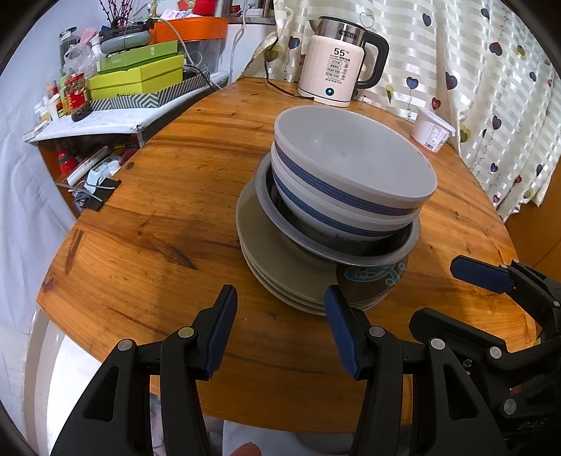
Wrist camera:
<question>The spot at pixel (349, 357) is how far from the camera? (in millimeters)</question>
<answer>72 millimeters</answer>
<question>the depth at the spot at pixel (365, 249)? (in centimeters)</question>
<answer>12.8 centimeters</answer>
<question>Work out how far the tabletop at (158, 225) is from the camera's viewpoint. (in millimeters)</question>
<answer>181 millimeters</answer>
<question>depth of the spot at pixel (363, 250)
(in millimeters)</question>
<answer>128 millimeters</answer>
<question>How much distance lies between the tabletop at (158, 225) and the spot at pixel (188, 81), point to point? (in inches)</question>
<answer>17.1 inches</answer>
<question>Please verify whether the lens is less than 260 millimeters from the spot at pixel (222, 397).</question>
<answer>Yes</answer>
